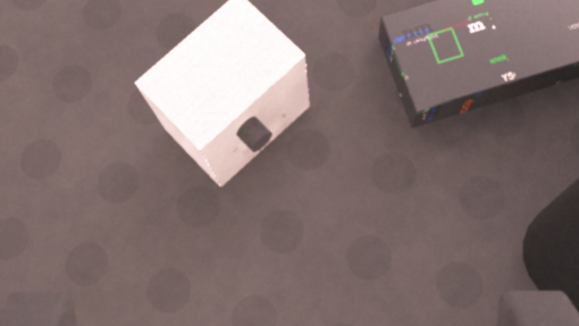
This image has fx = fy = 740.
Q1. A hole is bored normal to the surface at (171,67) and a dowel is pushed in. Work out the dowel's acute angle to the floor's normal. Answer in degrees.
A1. 0°

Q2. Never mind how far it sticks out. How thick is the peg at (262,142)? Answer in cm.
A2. 1.5 centimetres

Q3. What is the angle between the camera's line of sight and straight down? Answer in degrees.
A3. 17°

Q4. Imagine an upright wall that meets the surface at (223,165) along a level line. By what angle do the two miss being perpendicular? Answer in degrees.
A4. 90°

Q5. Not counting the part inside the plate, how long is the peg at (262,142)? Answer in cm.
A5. 1.3 centimetres

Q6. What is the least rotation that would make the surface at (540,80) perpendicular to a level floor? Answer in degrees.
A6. 0°

